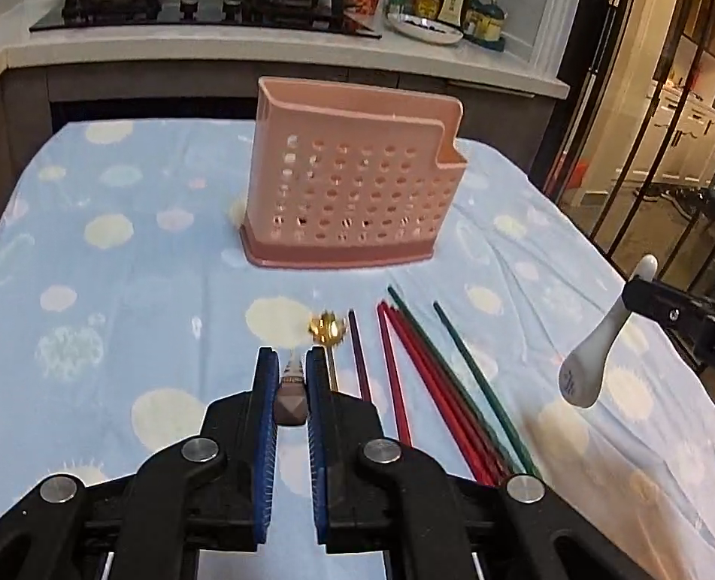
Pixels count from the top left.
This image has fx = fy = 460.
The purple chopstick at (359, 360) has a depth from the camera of 333 millimeters.
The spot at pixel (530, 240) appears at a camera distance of 527 millimeters.
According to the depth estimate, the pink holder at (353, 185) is 352 millimeters from the camera.
